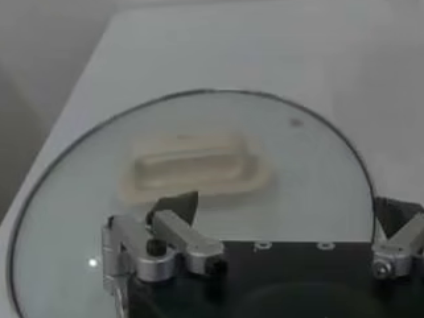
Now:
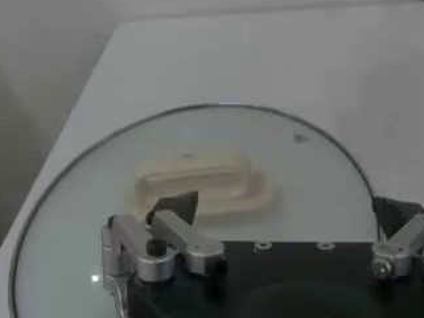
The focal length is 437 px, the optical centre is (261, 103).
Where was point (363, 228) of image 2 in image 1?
[359, 212]
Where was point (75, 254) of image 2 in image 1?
[72, 236]
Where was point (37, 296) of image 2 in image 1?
[34, 277]
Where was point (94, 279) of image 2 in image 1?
[92, 263]
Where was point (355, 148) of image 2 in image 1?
[352, 133]
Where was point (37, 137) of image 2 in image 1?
[35, 126]
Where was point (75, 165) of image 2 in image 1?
[72, 150]
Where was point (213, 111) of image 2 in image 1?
[210, 96]
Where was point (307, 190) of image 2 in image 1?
[303, 173]
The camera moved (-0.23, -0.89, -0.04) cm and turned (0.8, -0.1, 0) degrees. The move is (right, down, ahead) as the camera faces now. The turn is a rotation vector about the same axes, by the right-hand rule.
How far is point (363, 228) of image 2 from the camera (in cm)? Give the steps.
Match in image 1: (359, 212)
Lens distortion: small
Without the rotation = (359, 212) rotated by (-0.8, 0.1, 0) degrees = (360, 219)
Parallax in y = 219 - 228 = -9 px, too small to triangulate
Estimated depth ≈ 32.5 cm
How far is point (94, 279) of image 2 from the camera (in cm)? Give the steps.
Match in image 1: (92, 263)
Lens distortion: small
Without the rotation = (92, 263) rotated by (-0.8, 0.1, 0) degrees = (92, 270)
Parallax in y = 270 - 279 = -9 px, too small to triangulate
Estimated depth ≈ 30.6 cm
